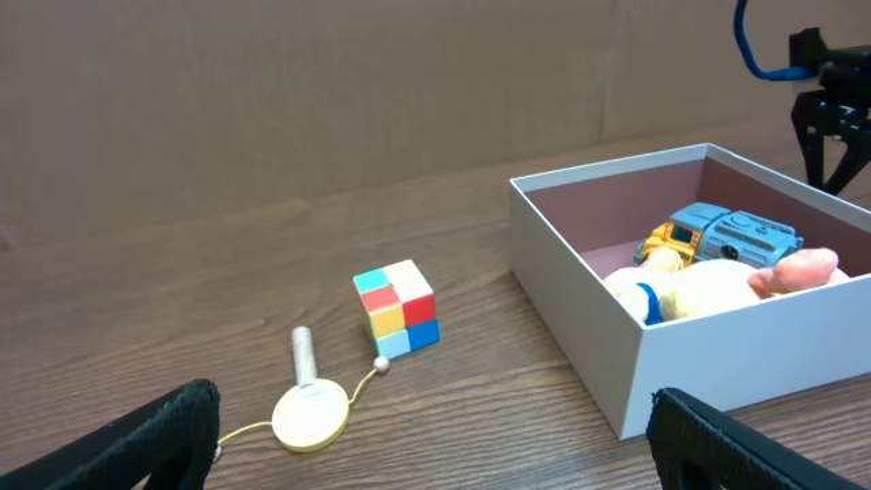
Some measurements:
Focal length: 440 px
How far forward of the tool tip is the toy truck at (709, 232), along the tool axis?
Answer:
22.5 centimetres.
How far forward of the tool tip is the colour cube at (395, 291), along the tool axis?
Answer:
20.6 centimetres.
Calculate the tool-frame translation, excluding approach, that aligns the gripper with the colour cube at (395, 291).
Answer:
3.0 centimetres to the left / 10.0 centimetres down.
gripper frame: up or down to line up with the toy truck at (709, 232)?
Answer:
Down.
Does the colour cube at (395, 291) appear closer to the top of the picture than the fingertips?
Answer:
Yes.
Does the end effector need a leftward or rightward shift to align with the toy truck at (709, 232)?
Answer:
Right.
